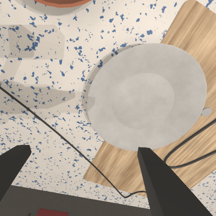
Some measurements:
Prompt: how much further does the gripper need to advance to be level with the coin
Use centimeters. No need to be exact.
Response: 15 cm

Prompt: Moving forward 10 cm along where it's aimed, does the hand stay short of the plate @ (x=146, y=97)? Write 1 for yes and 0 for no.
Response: 1

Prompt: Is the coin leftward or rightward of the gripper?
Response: right

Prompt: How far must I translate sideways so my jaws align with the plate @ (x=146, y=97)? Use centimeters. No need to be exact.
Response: right 9 cm

